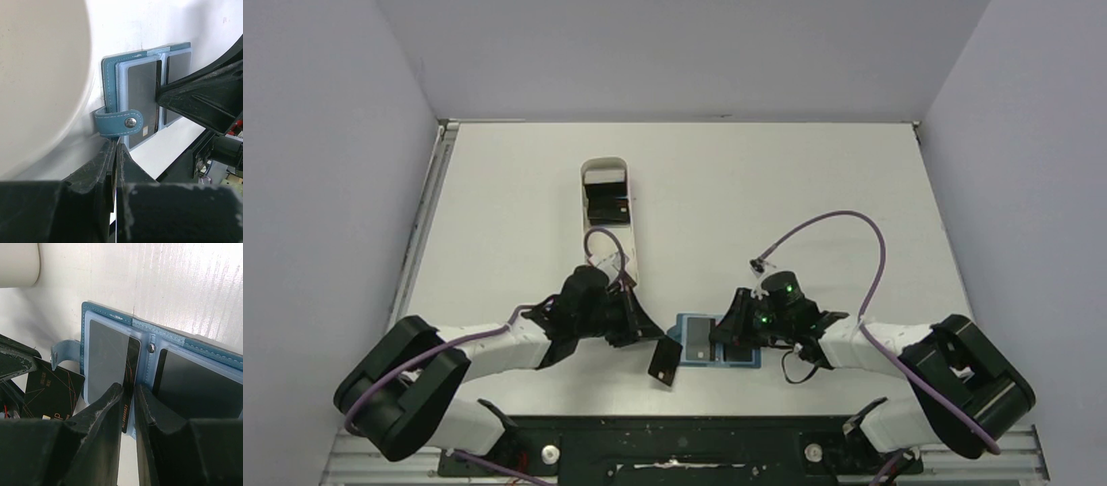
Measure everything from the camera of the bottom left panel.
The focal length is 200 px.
**My fingers vs the black credit card seen at (132, 369): how far apart, left to right?**
0.3 cm to the right.

**What direction, left or right, puts the gripper in line with the dark card seen at (199, 384)?**
Right.

**How far must the jaws travel forward to reach the level of the black credit card seen at (132, 369)?**
Approximately 0.8 cm.

